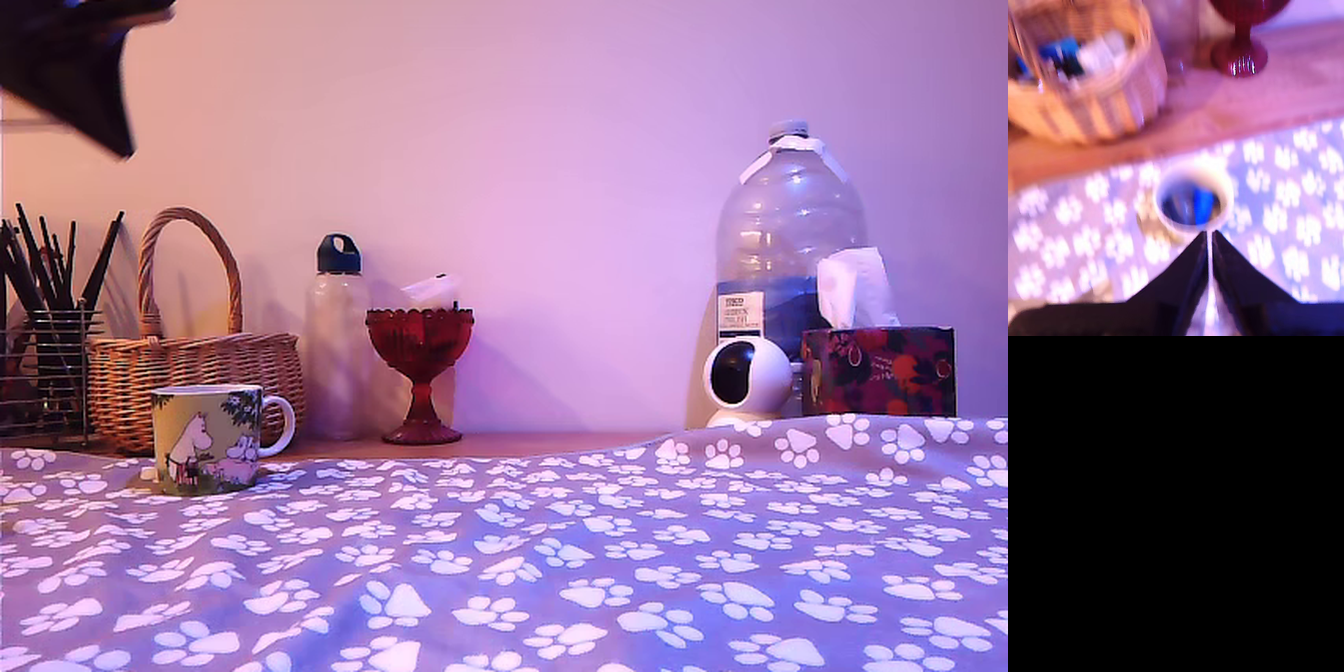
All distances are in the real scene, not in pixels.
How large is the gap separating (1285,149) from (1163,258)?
0.21m

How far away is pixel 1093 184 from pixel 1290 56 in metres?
0.36

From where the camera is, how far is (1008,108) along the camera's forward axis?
37.4 cm

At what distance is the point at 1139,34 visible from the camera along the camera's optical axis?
38.0cm

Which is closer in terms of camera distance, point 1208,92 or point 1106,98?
point 1106,98

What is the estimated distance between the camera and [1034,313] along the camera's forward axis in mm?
57

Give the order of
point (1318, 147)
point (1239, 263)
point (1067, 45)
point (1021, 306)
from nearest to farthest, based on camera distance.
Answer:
point (1239, 263) < point (1021, 306) < point (1318, 147) < point (1067, 45)

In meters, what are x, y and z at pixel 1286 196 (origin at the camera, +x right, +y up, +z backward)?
(0.139, -0.036, -0.389)

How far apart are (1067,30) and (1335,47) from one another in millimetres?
412

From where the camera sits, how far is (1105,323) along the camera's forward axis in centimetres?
5.6

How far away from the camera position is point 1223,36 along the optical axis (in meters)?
0.52

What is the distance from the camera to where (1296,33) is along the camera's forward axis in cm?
52.4

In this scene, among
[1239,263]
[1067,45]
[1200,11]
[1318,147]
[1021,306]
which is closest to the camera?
[1239,263]

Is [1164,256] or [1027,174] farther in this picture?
[1027,174]

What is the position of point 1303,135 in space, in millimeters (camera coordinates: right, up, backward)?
(176, 45, -427)

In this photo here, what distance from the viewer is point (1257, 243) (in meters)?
0.36

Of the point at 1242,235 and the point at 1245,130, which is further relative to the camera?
the point at 1245,130

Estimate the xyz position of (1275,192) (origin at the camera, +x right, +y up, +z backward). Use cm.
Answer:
(12.6, -3.1, -39.2)

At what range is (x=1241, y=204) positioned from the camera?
388 mm

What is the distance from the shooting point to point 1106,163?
431mm

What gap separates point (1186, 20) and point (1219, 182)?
291 mm

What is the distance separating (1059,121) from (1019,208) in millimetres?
115

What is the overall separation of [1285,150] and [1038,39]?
1.183ft
